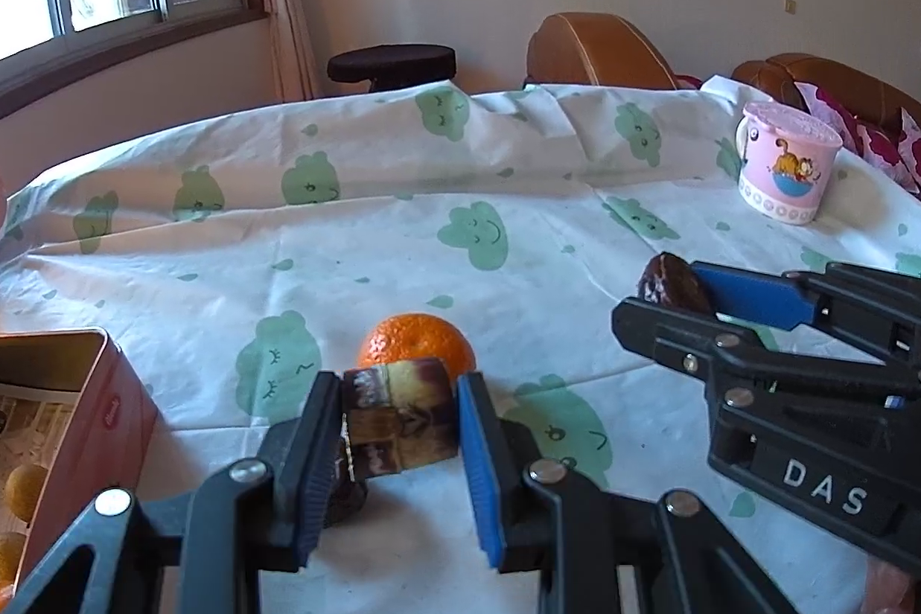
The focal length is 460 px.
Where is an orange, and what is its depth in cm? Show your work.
Position in the image: (413, 333)
Edge pixels: (367, 336), (472, 353)
Apparent size = sqrt((472 - 367)^2 + (353 - 336)^2) = 106 px
Actual size ≈ 4.2 cm
Depth = focal length * actual size / apparent size = 460 * 4.2 / 106 = 18.2 cm
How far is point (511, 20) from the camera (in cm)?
207.4
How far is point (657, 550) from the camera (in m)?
0.06
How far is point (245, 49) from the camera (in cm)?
184.8
